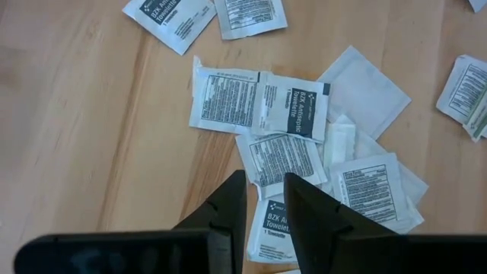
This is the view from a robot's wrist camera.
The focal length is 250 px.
* **gripper move to the text-printed packet located at column 226, row 100 (L/R, U/D, F/B) (centimetres):** 2.5 to the left, then 2.0 up, then 8.7 forward
